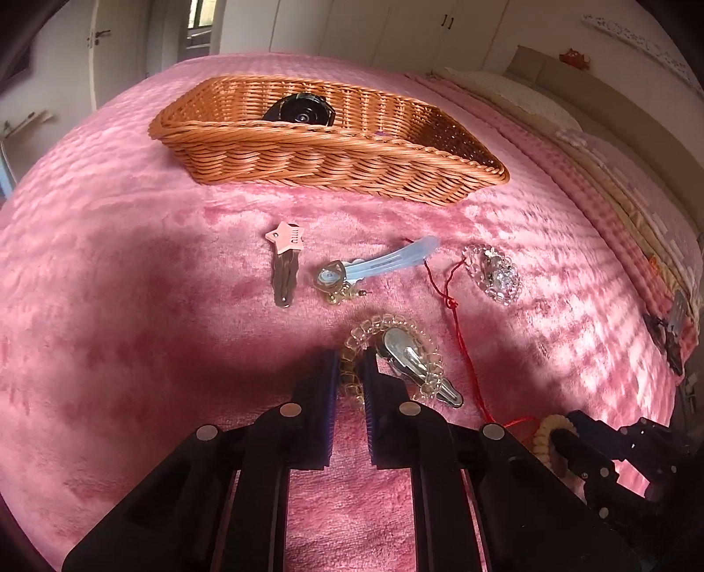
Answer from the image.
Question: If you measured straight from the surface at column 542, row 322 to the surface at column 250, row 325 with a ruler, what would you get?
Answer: ~207 mm

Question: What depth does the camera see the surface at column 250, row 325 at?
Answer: ~122 mm

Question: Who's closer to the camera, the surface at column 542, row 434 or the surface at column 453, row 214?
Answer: the surface at column 542, row 434

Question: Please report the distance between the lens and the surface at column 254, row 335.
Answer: ~120 mm

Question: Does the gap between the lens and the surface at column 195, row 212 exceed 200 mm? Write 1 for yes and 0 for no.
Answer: 0

